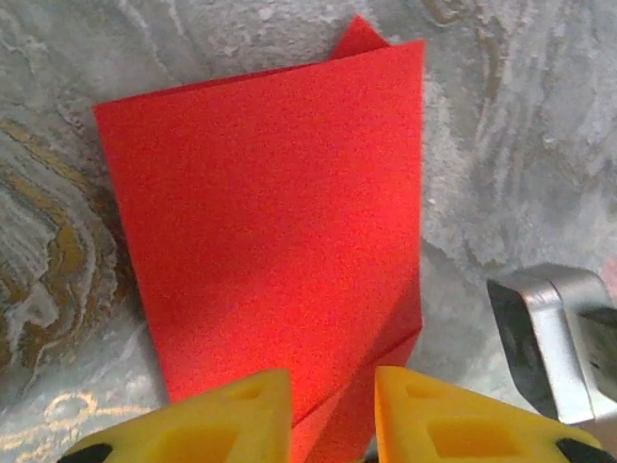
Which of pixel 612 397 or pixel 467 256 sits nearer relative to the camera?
pixel 612 397

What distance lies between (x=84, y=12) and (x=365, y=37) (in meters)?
0.074

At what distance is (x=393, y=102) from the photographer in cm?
14.0

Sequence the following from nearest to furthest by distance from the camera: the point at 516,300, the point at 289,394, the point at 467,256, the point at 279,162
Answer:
the point at 289,394, the point at 279,162, the point at 516,300, the point at 467,256

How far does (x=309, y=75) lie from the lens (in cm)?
11.8

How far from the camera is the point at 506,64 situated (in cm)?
18.6

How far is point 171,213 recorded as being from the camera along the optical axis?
0.340 feet

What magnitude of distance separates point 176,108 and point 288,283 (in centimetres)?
5.4

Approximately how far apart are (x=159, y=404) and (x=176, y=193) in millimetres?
52

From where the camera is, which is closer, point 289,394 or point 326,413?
point 289,394

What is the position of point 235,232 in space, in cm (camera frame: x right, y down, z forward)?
(-1.7, 0.0, 11.5)

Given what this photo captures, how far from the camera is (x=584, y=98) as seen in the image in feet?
0.794

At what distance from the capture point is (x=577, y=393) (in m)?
0.130

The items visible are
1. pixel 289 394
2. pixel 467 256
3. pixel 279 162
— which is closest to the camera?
pixel 289 394

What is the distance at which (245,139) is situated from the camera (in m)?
0.110

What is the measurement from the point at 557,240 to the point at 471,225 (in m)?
0.093

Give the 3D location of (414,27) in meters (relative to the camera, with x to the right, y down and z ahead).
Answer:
(0.033, -0.064, 0.146)

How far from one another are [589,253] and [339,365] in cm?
21.8

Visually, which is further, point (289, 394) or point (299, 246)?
point (299, 246)

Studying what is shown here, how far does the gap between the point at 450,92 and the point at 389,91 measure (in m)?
0.040

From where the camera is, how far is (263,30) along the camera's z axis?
0.369 feet

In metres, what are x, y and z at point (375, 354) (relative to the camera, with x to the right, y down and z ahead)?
(0.023, 0.041, 0.165)

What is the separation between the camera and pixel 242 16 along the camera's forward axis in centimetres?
10.8
